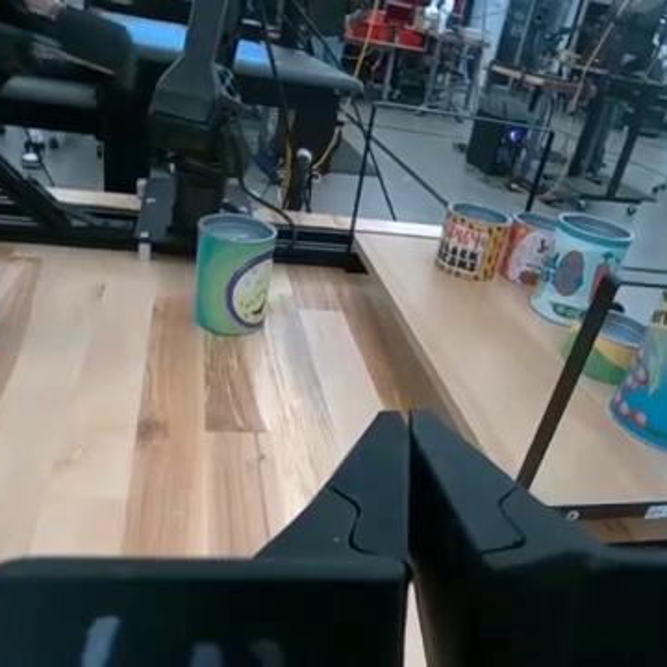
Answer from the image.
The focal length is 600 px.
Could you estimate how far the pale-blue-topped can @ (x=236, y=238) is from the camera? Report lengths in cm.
50.9cm

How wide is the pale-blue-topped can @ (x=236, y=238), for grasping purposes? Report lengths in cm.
5.9cm

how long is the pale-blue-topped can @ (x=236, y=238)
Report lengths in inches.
4.2in

